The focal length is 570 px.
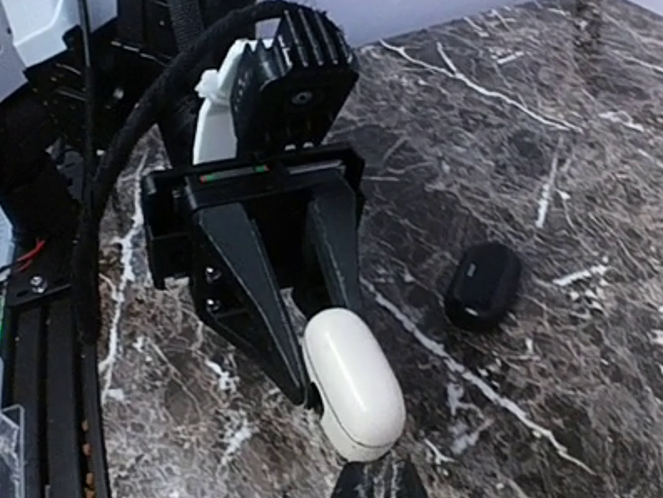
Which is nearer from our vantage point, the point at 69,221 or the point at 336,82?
the point at 336,82

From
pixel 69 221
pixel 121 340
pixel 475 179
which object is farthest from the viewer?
pixel 69 221

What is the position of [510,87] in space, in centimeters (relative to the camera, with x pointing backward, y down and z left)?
(-52.8, -15.7, -17.5)

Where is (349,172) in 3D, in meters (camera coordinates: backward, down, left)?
(-0.260, -0.035, -0.008)

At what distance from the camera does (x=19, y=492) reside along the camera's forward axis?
11.59 inches

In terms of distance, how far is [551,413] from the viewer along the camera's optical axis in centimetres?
28.5

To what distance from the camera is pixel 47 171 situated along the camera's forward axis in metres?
0.437

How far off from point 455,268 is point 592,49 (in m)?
0.364

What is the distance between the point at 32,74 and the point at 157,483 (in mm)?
244

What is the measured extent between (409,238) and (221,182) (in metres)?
0.204

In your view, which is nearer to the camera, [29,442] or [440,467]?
[440,467]

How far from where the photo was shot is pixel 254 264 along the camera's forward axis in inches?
8.32

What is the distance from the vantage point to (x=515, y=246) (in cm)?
37.8

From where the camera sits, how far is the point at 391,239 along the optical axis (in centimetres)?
40.7

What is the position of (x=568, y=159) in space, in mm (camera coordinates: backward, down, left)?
(-434, -71, -193)

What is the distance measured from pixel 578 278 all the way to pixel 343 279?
0.202m

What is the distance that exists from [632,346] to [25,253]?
46.3 centimetres

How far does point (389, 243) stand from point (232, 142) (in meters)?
0.190

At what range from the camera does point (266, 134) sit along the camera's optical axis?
8.10 inches

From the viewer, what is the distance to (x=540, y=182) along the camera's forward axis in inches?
16.54

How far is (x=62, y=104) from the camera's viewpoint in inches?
11.75

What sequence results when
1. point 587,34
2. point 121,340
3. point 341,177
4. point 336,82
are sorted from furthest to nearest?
point 587,34 → point 121,340 → point 341,177 → point 336,82

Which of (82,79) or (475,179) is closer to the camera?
(82,79)
